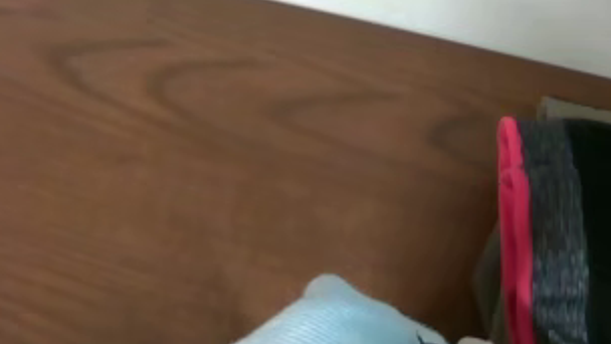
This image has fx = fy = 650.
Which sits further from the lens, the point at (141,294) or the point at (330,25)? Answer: the point at (330,25)
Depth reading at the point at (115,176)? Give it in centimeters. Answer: 54.9 centimeters
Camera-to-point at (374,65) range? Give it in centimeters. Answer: 56.8 centimeters
